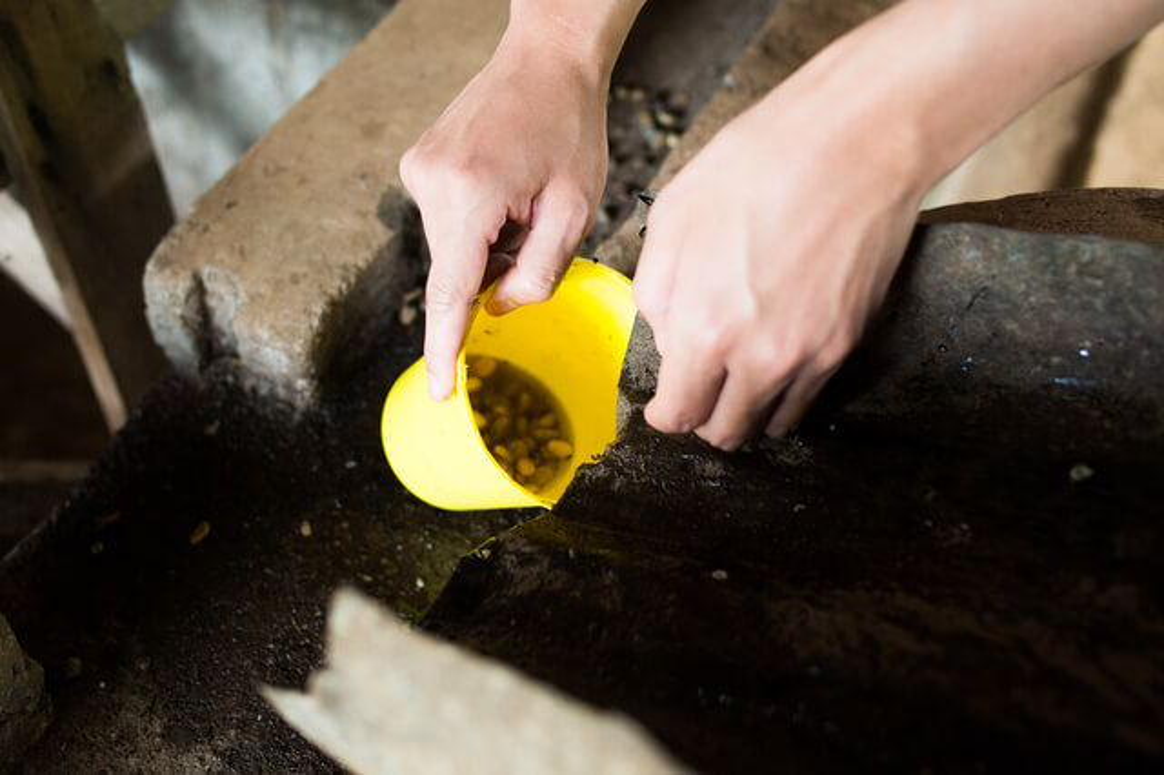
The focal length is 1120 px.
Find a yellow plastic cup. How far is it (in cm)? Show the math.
Pixel: (537, 350)
Endpoints: (406, 486), (630, 295)
Span in the image = sqrt((630 - 406)^2 + (486 - 295)^2) = 294 px
Physical span: about 9.5 cm
Depth = focal length * physical span / span in the image = 1120 * 9.5 / 294 = 36.2 cm
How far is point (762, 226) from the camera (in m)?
0.26
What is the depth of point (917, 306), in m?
0.29
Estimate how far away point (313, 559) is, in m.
0.40
